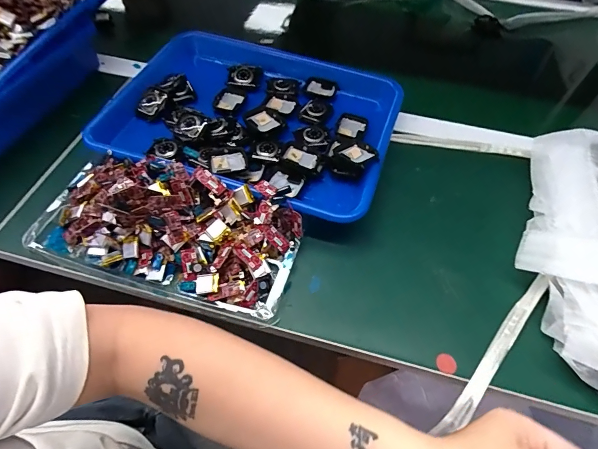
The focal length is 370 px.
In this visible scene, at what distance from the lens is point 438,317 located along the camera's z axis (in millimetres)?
357

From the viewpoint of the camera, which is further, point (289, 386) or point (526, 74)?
point (526, 74)

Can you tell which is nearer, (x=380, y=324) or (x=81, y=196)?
(x=380, y=324)

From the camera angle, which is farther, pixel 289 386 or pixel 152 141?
pixel 152 141

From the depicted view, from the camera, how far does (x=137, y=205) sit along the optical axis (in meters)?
0.34

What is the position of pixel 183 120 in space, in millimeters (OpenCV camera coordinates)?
(-146, -131, 464)

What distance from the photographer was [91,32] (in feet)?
1.90

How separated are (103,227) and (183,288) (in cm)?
9.6

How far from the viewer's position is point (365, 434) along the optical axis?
0.709 feet

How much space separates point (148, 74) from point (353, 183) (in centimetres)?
33.9

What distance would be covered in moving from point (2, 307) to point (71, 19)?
0.48 meters

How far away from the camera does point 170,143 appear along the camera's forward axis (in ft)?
1.43

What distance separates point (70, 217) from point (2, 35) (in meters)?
0.29

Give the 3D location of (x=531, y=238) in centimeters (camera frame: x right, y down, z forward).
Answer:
(22.5, 1.3, 35.6)

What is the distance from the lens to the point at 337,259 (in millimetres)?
368

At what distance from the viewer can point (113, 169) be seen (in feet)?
1.34

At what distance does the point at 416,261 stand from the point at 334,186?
117 millimetres

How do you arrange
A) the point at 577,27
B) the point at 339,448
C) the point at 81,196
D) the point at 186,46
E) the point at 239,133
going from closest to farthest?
the point at 339,448
the point at 81,196
the point at 239,133
the point at 186,46
the point at 577,27

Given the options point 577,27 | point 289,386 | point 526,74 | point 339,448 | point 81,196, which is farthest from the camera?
point 526,74

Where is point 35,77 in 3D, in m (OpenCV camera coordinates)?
(-0.351, -0.196, 0.490)

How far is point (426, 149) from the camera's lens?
17.95 inches

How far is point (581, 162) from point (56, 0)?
67.9cm

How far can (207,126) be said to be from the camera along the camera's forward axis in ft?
1.45
